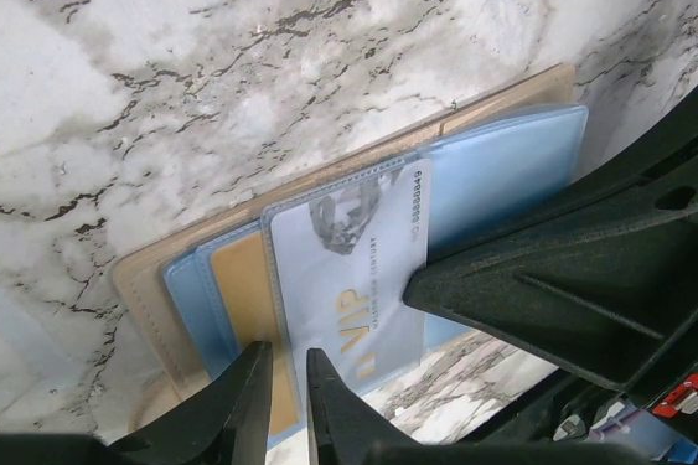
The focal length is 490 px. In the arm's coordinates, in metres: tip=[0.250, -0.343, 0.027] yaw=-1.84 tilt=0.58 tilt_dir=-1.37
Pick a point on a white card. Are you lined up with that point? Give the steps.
White card: at (349, 246)
Spot straight below the gripper: (271, 344)
Offset right in the picture ≈ 0.026 m
Offset up in the picture ≈ 0.030 m
Picture right, in the arm's axes = (cos(yaw), sin(yaw)) = (cos(-1.84), sin(-1.84)) = (-0.266, -0.964)
Picture up, in the arm's axes = (-sin(yaw), cos(yaw)) = (0.964, -0.266)
Move = offset right × picture right + offset up × picture up = 0.026 × (-0.266, -0.964) + 0.030 × (0.964, -0.266) = (0.022, -0.033) m
Goal = tip + move = (0.250, -0.343) + (0.022, -0.033) = (0.272, -0.376) m
Length of the move = √(0.022² + (-0.033)²) = 0.040 m
Lined up (within 0.02 m)? 0.040 ≥ 0.02, so no
